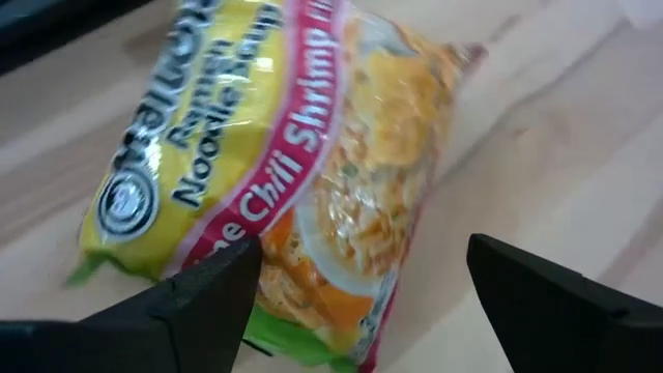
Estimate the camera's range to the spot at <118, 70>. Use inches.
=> 5
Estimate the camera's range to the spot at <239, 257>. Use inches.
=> 3
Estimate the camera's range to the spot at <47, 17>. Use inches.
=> 5
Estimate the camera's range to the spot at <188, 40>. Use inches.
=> 4
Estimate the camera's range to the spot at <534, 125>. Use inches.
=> 7
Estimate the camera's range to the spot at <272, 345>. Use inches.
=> 4
